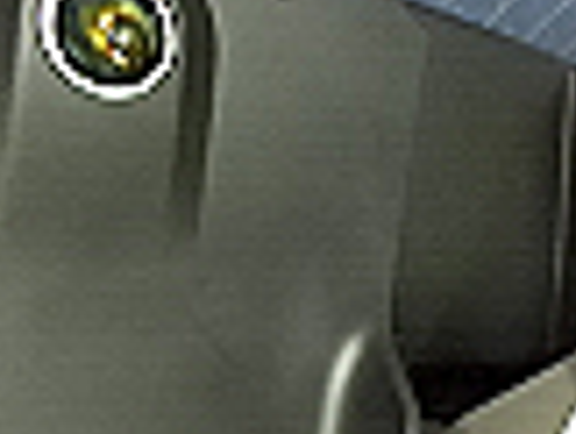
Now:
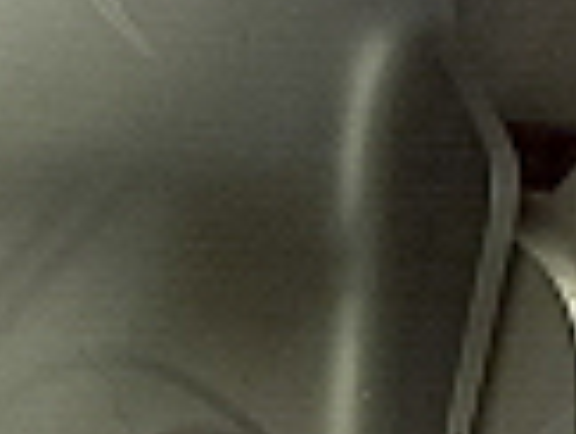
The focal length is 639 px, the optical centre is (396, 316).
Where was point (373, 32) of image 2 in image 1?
[345, 340]
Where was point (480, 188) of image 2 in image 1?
[399, 432]
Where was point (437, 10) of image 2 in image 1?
[380, 326]
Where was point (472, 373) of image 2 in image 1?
out of view
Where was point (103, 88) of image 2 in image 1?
[204, 381]
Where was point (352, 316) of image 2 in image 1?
out of view
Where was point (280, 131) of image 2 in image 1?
[291, 394]
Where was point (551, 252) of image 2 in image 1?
out of view
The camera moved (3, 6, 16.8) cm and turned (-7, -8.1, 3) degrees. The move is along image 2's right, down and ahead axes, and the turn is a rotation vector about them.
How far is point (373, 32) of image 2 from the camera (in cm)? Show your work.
Same point in image 1: (345, 340)
Lens distortion: small
Corrected for the turn = (345, 340) rotated by (7, 8.1, -3) degrees = (435, 262)
Parallax in y = 262 - 32 = 230 px
Pixels from centre = 262 - 316 = -54 px
Depth = (focal length * move down - pixels from centre * move ahead) / parallax = (639 * 6 - (-54) * 16.8) / 230 = (3834 - (-907.2)) / 230 = 4741.2 / 230 = 20.6 cm
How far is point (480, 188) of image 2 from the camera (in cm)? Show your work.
Same point in image 1: (399, 432)
Lens distortion: small
Corrected for the turn = (399, 432) rotated by (7, 8.1, -3) degrees = (493, 351)
Parallax in y = 351 - 188 = 163 px
Pixels from centre = 351 - 316 = 35 px
Depth = (focal length * move down - pixels from centre * move ahead) / parallax = (639 * 6 - 35 * 16.8) / 163 = (3834 - 588) / 163 = 3246 / 163 = 19.9 cm
